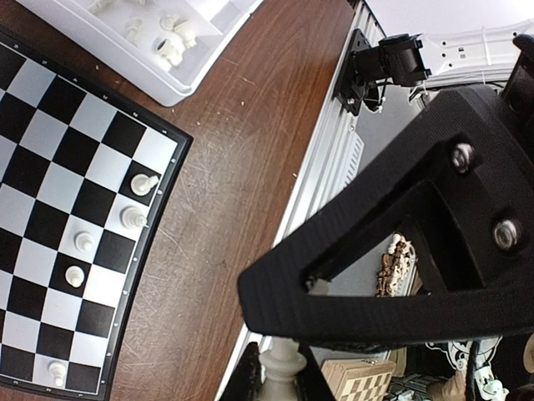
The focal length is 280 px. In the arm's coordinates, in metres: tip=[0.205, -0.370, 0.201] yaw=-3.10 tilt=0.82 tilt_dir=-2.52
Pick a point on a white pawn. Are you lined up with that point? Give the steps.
White pawn: at (142, 184)
Going straight down, the gripper lands at: (142, 266)
Gap right in the image ≈ -0.001 m
Gap up in the image ≈ 0.071 m
Image right, in the arm's axes = (cos(yaw), sin(yaw)) = (cos(-3.10), sin(-3.10)) = (-0.999, -0.042)
Image up, in the arm's axes = (-sin(yaw), cos(yaw)) = (0.042, -0.999)
Move = gap right × image right + gap up × image up = -0.001 × (-0.999, -0.042) + 0.071 × (0.042, -0.999) = (0.004, -0.071) m
New position = tip + move = (0.205, -0.370) + (0.004, -0.071) = (0.209, -0.441) m
Length of the move = √(0.004² + (-0.071)²) = 0.071 m
Lined up (within 0.02 m)? 0.071 ≥ 0.02, so no
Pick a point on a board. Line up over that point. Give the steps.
Board: at (77, 141)
Going straight down, the gripper lands at: (142, 266)
Gap right in the image ≈ -0.060 m
Gap up in the image ≈ 0.105 m
Image right, in the arm's axes = (cos(yaw), sin(yaw)) = (cos(-3.10), sin(-3.10)) = (-0.999, -0.042)
Image up, in the arm's axes = (-sin(yaw), cos(yaw)) = (0.042, -0.999)
Move = gap right × image right + gap up × image up = -0.060 × (-0.999, -0.042) + 0.105 × (0.042, -0.999) = (0.064, -0.102) m
New position = tip + move = (0.205, -0.370) + (0.064, -0.102) = (0.269, -0.472) m
Length of the move = √(0.064² + (-0.102)²) = 0.120 m
Lined up to begin with (within 0.02 m)? 0.120 ≥ 0.02, so no
